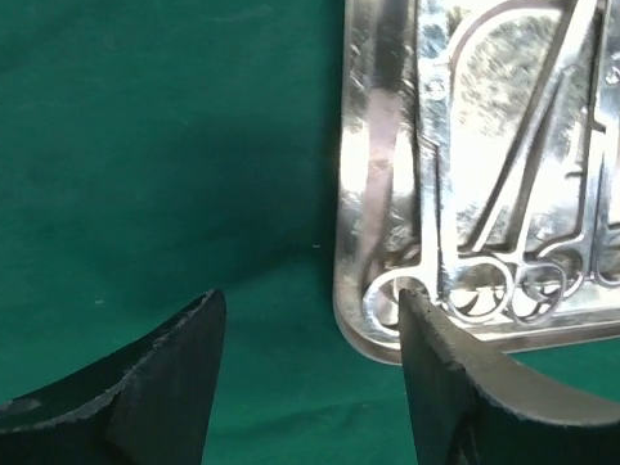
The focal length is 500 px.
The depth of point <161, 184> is 16 cm.
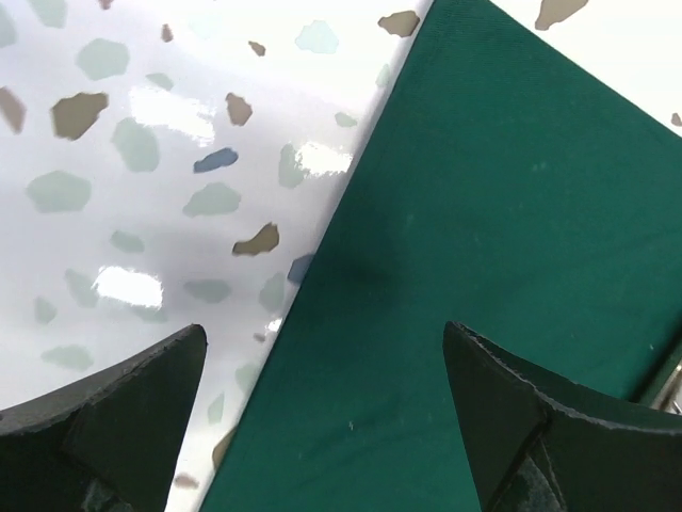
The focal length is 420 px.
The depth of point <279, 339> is 17 cm.
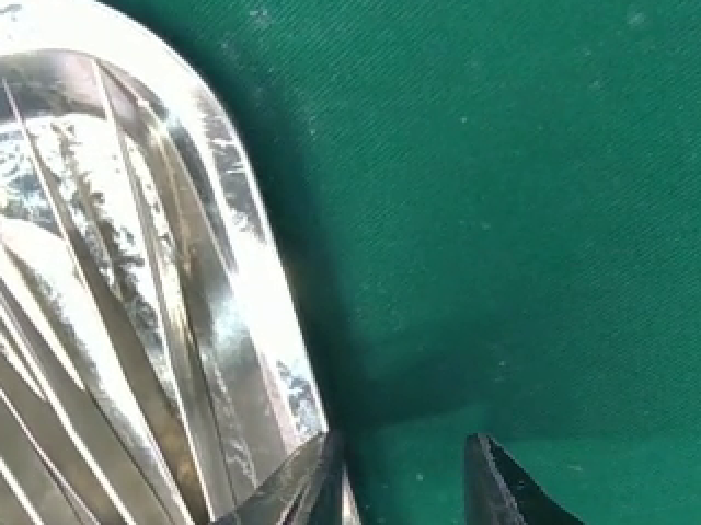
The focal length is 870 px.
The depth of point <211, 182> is 14 cm.
